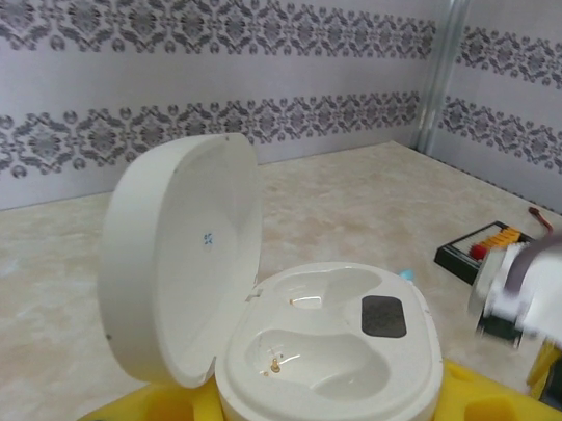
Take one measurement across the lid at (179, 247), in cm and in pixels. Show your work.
Physical span ≈ 3.9 cm
Edge pixels: (167, 383), (190, 137)
Apparent span = √((190 − 167)² + (383 − 137)²) = 247 px
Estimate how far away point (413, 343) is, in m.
0.072
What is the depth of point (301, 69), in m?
0.636
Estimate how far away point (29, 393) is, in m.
0.273
